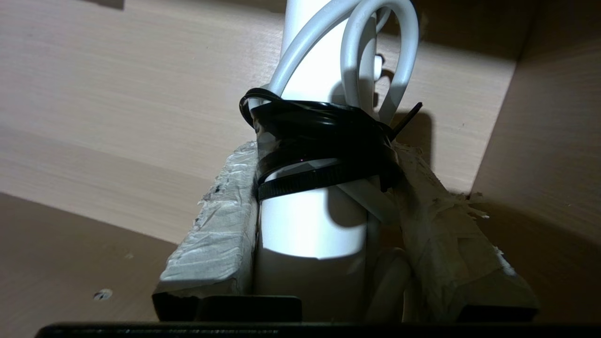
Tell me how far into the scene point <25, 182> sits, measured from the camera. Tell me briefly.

Approximately 242 millimeters.

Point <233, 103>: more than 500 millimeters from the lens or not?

no

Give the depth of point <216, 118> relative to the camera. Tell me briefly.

It's about 208 millimeters away.

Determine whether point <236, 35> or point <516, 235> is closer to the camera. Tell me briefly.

The closer one is point <516, 235>.

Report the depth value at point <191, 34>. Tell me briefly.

The depth is 202 millimeters.

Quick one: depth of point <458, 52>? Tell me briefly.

Around 178 millimeters.

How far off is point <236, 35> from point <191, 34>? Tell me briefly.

I get 32 millimeters.

